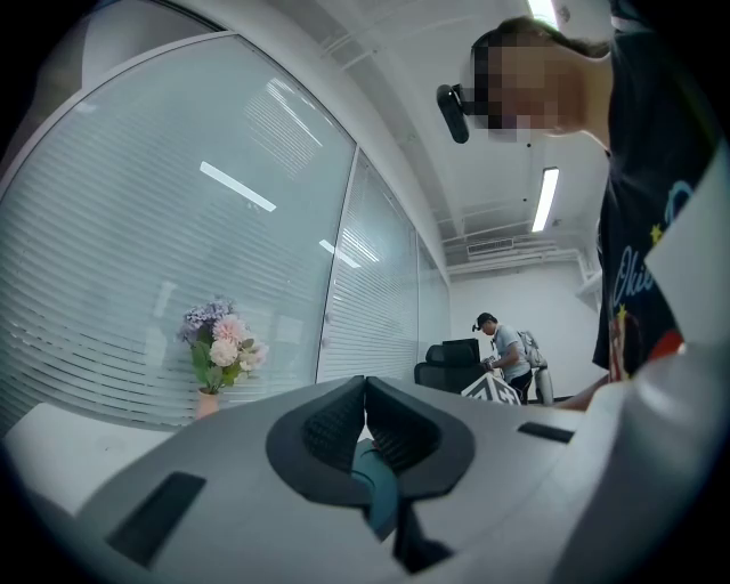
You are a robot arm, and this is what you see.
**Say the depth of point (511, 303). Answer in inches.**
112 in

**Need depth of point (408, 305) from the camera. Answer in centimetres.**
141 cm

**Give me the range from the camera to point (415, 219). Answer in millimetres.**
1927 mm

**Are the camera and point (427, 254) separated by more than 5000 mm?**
no

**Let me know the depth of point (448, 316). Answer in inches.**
128 in

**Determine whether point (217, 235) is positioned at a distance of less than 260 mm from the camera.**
no

